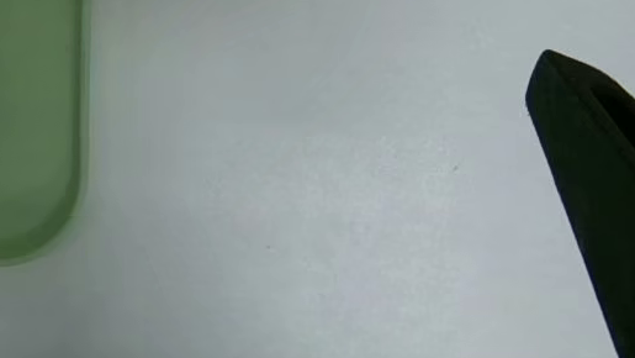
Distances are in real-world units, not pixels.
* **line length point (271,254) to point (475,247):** 74 mm
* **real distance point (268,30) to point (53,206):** 101 mm
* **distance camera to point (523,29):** 296 mm
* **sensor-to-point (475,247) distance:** 311 mm
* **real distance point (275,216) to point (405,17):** 84 mm
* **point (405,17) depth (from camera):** 289 mm
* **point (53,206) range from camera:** 285 mm
